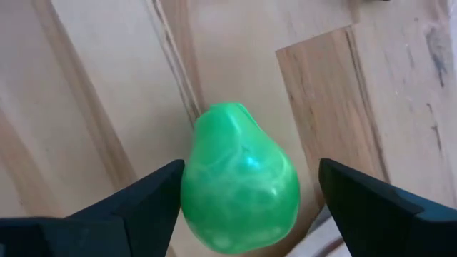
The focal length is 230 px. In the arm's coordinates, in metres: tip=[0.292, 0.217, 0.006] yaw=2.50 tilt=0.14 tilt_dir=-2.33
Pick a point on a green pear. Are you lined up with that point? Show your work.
Green pear: at (239, 186)
Spot straight below the gripper: (253, 168)
Offset right in the picture ~ -0.009 m
Offset up in the picture ~ 0.005 m (measured in the arm's xy plane; from this camera angle, the point appears below the landing spot)
Picture right, in the arm's axes = (cos(yaw), sin(yaw)) = (cos(2.50), sin(2.50)) = (-0.801, 0.598)
Picture up, in the arm's axes = (-sin(yaw), cos(yaw)) = (-0.598, -0.801)
Move = offset right * picture right + offset up * picture up = -0.009 * (-0.801, 0.598) + 0.005 * (-0.598, -0.801) = (0.004, -0.009) m
Target = tip + move = (0.292, 0.217) + (0.004, -0.009) = (0.296, 0.208) m
Distance to move = sqrt(0.004**2 + (-0.009)**2) = 0.010 m
Lined up (within 0.02 m)? 0.010 < 0.02, so yes
